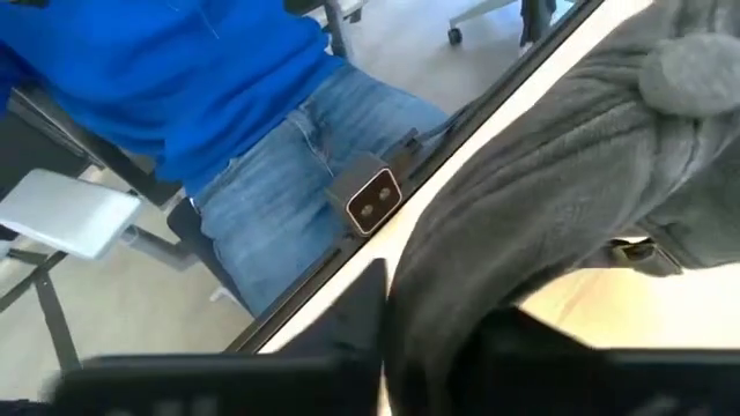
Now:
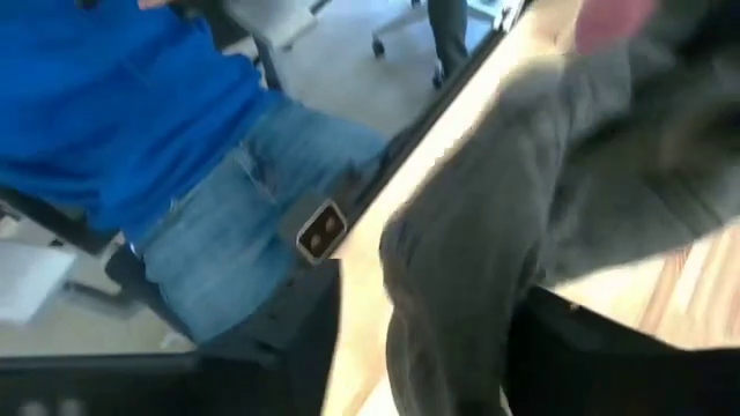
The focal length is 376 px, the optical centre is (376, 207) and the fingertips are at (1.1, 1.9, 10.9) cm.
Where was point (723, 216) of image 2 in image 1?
out of view
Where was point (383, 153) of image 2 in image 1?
[447, 124]
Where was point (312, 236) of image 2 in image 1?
[364, 206]
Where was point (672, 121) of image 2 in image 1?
out of view
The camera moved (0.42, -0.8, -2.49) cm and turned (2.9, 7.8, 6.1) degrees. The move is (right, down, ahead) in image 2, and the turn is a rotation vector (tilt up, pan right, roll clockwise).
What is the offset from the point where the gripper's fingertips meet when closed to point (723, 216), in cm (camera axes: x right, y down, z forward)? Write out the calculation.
Match in image 1: out of view, so can't triangulate
Estimated depth ≈ 10.6 cm
Right of the camera = (x - centre x) · depth / focal length = (723 - 376) · 10.6 / 376 = 9.8 cm
Down from the camera = (y - centre y) · depth / focal length = (216 - 207) · 10.6 / 376 = 0.3 cm
Offset = (right, down, depth) - fingertips = (9.8, 0.3, 10.6) - (1.1, 1.9, 10.9) = (8.7, -1.6, -0.3) cm
Would the fingertips close on that exact spot? no
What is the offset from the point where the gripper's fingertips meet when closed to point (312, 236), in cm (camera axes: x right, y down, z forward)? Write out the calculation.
Match in image 1: (364, 206)
Lens distortion: small
With the camera's turn undone = (364, 206) rotated by (-2.9, -7.8, -6.1) degrees = (313, 229)
Disparity in y = 229 - 236 = -7 px, too small to triangulate
Estimated depth ≈ 29.0 cm
Right of the camera = (x - centre x) · depth / focal length = (312 - 376) · 29.0 / 376 = -4.9 cm
Down from the camera = (y - centre y) · depth / focal length = (236 - 207) · 29.0 / 376 = 2.2 cm
Offset = (right, down, depth) - fingertips = (-4.9, 2.2, 29.0) - (1.1, 1.9, 10.9) = (-6.0, 0.3, 18.1) cm
Would the fingertips close on that exact spot? no
